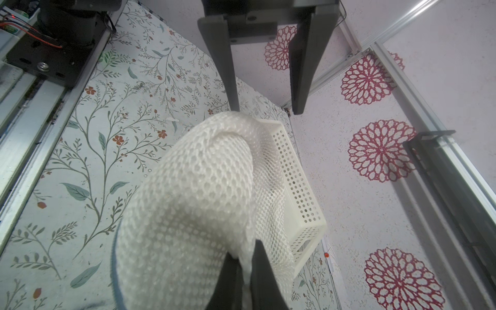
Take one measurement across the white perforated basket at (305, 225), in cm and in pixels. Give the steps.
Actual size ≈ 36.5 cm
Opposite edges: (280, 122), (311, 254)
Size in pixels = sqrt((311 - 280)^2 + (254 - 122)^2) = 136 px
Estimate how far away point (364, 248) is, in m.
0.573
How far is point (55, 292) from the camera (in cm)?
19.4
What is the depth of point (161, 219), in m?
0.076
